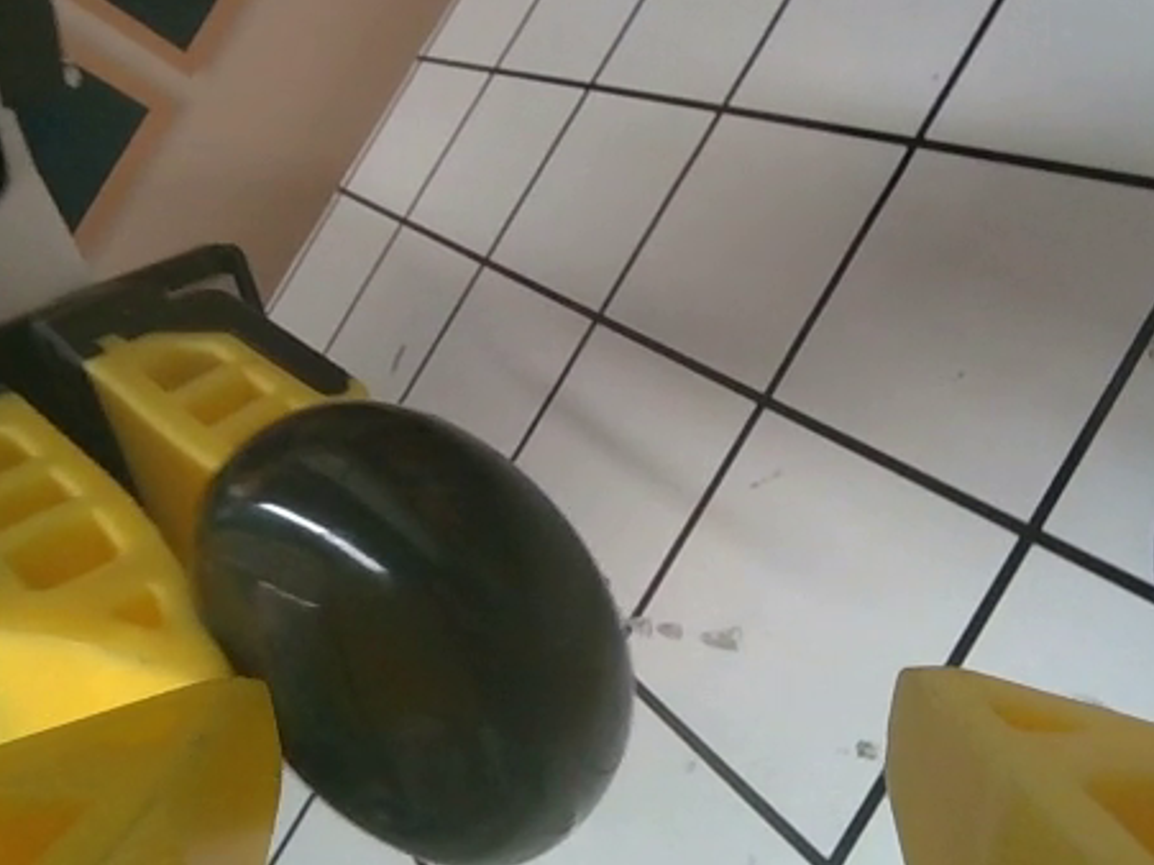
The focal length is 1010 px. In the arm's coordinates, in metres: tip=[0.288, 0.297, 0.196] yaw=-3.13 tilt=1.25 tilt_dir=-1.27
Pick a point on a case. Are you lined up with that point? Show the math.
Case: pixel (420, 625)
Spot straight below the gripper: (582, 726)
Error right in the image ~ 0.000 m
Error up in the image ~ 0.004 m
Image right, in the arm's axes = (cos(yaw), sin(yaw)) = (cos(-3.13), sin(-3.13)) = (-1.000, -0.012)
Image up, in the arm's axes = (-sin(yaw), cos(yaw)) = (0.012, -1.000)
Move = error right * image right + error up * image up = 0.000 * (-1.000, -0.012) + 0.004 * (0.012, -1.000) = (0.000, -0.004) m
Target = tip + move = (0.288, 0.297) + (0.000, -0.004) = (0.288, 0.293) m
Distance to move = sqrt(0.000**2 + (-0.004)**2) = 0.004 m
Lined up (within 0.02 m)? 0.004 < 0.02, so yes
